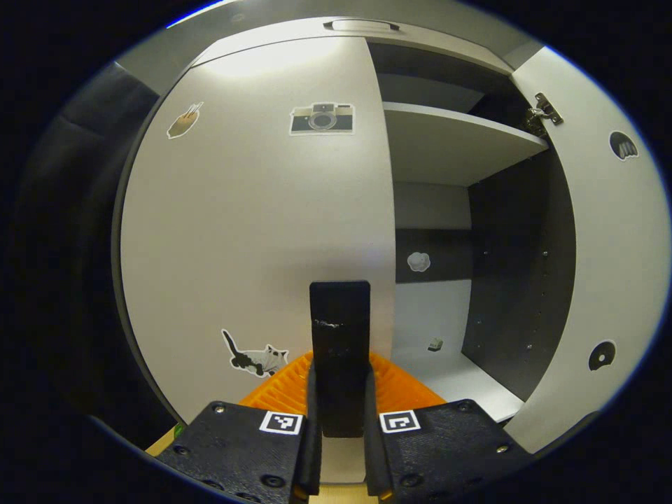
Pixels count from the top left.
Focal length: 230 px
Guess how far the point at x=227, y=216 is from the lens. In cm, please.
The point at x=227, y=216 sits about 14.2 centimetres away.
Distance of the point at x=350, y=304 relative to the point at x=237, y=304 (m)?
Somewhere around 0.088 metres.
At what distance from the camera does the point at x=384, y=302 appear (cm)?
Its depth is about 13.9 centimetres.
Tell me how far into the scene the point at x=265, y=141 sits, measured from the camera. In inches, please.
It's about 5.6 inches away.
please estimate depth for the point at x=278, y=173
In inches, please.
5.6 inches, roughly.
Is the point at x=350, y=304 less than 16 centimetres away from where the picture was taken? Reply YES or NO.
YES.
